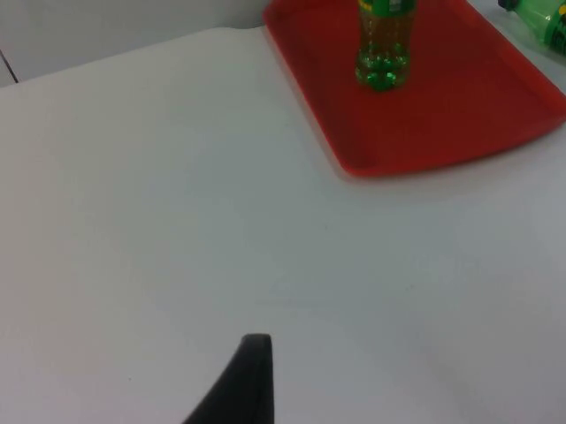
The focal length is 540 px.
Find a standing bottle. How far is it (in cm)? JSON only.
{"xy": [384, 43], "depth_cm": 58.2}
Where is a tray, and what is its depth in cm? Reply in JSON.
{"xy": [460, 115], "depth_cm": 58.9}
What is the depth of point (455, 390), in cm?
40.1
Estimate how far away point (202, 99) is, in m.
0.643
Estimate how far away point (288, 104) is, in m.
0.627
